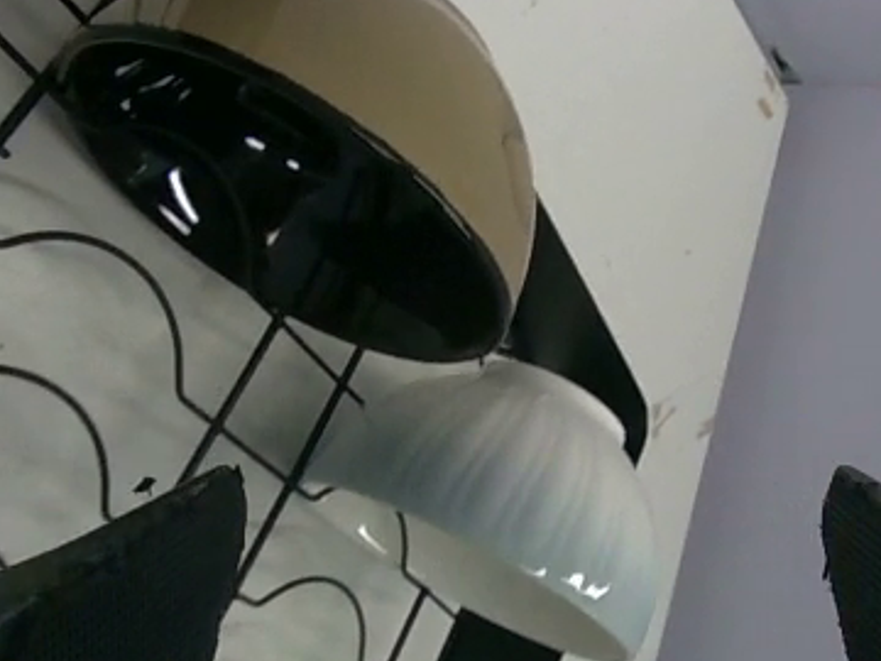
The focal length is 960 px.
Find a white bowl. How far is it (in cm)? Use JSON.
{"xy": [498, 507], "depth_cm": 24.9}
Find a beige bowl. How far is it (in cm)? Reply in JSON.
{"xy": [302, 155], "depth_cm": 24.1}
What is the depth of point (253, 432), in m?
0.277
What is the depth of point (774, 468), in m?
0.694
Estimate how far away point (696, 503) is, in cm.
71.3
